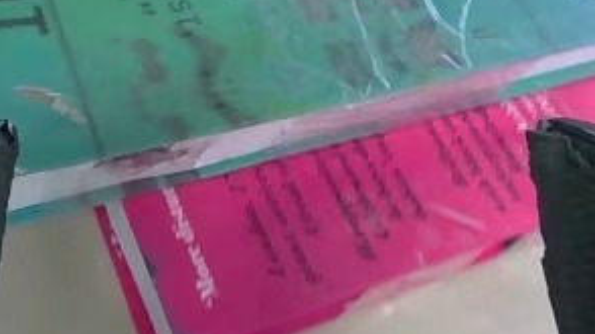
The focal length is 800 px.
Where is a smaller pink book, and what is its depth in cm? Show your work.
Location: (235, 262)
Edges: (401, 128), (454, 270)
Apparent span = √((454 - 401)² + (270 - 128)²) = 152 px
Real span ≈ 4.4 cm
Depth = focal length · real span / apparent span = 800 · 4.4 / 152 = 23.2 cm
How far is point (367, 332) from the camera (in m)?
0.23
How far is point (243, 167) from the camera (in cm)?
22.2
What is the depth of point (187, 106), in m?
0.19
